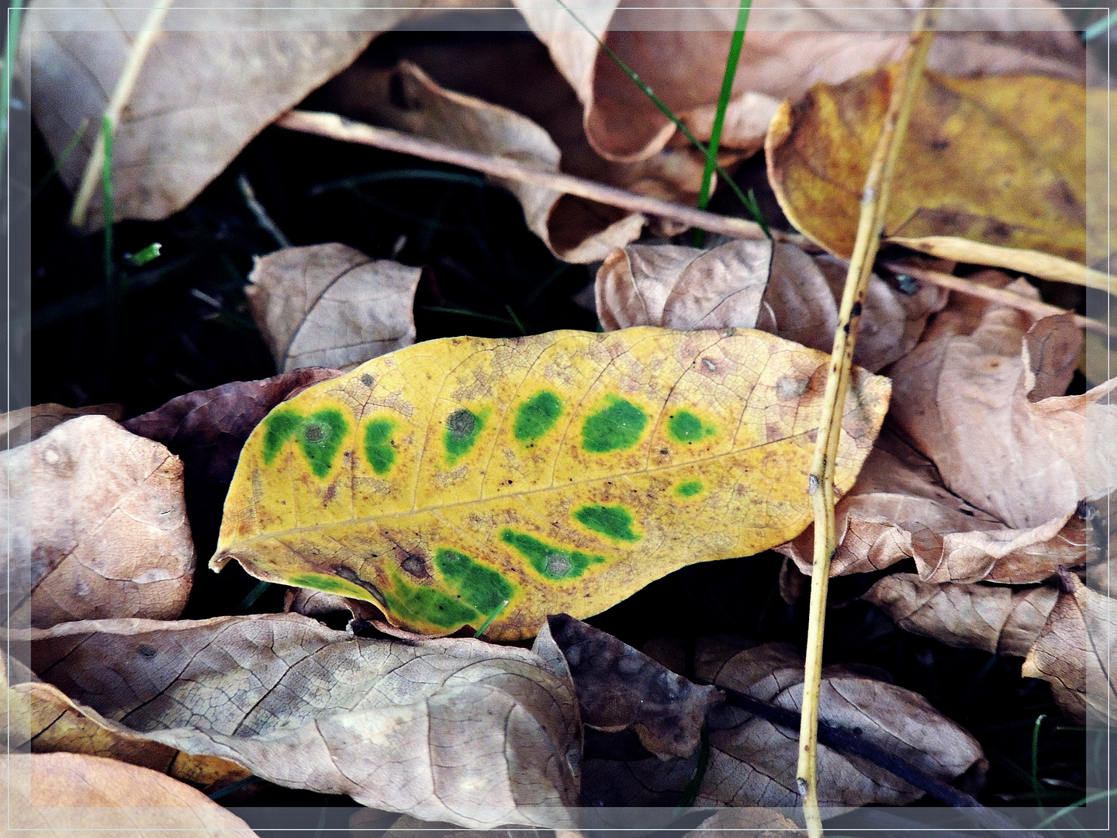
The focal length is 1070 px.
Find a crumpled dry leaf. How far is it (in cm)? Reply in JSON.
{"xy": [337, 708], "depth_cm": 9.7}
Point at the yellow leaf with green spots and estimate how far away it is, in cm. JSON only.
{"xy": [534, 472], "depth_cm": 10.3}
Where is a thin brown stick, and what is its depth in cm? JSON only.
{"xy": [520, 173], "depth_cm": 12.3}
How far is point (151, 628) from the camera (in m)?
0.101
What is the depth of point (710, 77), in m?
0.128
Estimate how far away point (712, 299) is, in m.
0.109
